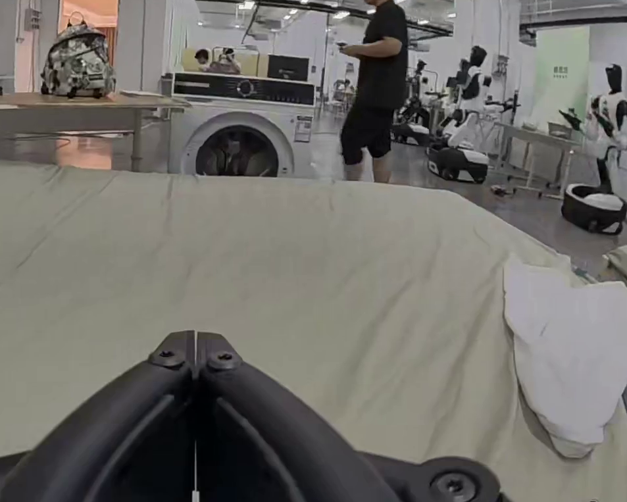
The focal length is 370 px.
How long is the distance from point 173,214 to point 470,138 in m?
4.416

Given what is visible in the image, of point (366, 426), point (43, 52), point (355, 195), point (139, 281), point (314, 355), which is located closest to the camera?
point (366, 426)

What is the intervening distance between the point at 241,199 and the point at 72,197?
0.368 metres

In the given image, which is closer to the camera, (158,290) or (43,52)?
(158,290)

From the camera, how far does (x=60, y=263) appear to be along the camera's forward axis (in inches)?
17.02

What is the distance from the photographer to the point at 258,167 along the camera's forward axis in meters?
1.562

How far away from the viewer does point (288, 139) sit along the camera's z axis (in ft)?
4.854

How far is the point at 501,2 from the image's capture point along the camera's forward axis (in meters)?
5.291

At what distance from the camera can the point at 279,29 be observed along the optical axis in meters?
6.989

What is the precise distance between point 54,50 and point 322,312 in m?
1.308

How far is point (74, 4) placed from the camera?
14.913 ft

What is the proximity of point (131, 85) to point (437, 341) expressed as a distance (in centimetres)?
640.4

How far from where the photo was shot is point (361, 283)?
1.830 ft

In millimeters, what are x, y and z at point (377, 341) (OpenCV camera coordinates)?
(78, 106, 442)

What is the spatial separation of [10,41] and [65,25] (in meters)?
1.182

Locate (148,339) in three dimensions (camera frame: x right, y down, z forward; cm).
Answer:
(-16.7, 10.0, 36.5)

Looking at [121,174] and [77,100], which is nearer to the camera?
[121,174]

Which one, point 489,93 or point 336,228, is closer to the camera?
point 336,228

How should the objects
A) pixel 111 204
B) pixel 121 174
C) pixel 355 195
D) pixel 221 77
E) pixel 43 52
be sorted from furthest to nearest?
pixel 43 52 → pixel 221 77 → pixel 355 195 → pixel 121 174 → pixel 111 204

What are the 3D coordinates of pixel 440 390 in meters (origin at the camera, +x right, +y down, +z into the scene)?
(0.140, 0.148, 0.380)

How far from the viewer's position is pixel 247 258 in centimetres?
56.9

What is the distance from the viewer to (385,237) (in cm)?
73.1

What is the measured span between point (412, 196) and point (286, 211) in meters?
0.430
